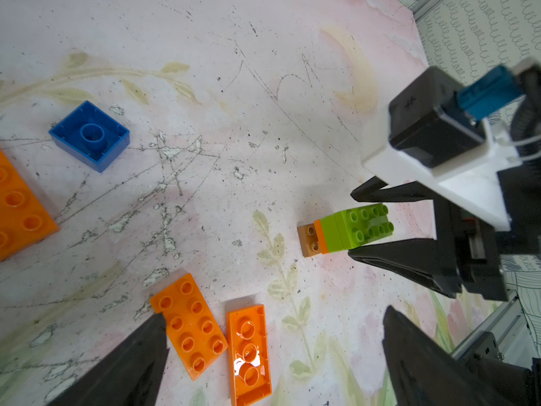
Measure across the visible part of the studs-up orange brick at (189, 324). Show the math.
Real size ≈ 6.2 cm
Edge pixels: (169, 286), (211, 363)
Size in the image = √((211 − 169)² + (363 − 286)²) = 88 px
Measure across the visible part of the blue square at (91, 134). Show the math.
Real size ≈ 3.4 cm
Edge pixels: (75, 156), (106, 114)
Size in the image = √((106 − 75)² + (156 − 114)²) = 52 px
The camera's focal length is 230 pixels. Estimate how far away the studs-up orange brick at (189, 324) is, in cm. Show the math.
Distance from the camera = focal length × real size ÷ size in the image = 230 × 6.2 ÷ 88 = 16.2 cm
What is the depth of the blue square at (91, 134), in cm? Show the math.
Distance from the camera = focal length × real size ÷ size in the image = 230 × 3.4 ÷ 52 = 15.0 cm
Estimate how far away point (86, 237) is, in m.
0.16
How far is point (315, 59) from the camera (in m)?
0.34
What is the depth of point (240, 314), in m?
0.19
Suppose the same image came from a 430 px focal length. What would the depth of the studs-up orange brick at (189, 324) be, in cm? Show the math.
Distance from the camera = focal length × real size ÷ size in the image = 430 × 6.2 ÷ 88 = 30.3 cm
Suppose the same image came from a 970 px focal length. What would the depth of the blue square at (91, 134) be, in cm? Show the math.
Distance from the camera = focal length × real size ÷ size in the image = 970 × 3.4 ÷ 52 = 63.4 cm
